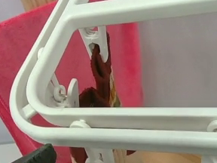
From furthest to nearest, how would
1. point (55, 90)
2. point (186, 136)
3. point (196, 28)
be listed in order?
point (196, 28)
point (55, 90)
point (186, 136)

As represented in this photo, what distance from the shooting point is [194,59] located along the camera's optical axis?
1.971 ft

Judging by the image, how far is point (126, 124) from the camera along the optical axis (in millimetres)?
142

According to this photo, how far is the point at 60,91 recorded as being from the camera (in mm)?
194

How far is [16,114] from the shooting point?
0.17m

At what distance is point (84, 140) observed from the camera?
0.467 ft

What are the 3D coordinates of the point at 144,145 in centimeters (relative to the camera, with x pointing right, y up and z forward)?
(1.6, -2.8, 12.8)

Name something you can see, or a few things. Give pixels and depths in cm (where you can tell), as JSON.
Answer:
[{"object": "white hanger", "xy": [201, 134]}, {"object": "brown patterned sock", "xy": [100, 79], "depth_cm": 24.0}]

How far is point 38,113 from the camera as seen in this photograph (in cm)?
17.9

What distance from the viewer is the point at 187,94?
0.66 meters

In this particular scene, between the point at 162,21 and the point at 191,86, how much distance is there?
0.17 metres

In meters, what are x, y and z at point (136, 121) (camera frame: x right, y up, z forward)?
(0.013, -0.019, 0.138)

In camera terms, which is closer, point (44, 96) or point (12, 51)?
point (44, 96)

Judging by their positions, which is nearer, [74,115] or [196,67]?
[74,115]

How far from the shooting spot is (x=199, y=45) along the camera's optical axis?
22.84 inches

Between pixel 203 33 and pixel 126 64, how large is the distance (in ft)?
0.53

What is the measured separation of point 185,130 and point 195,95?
552mm
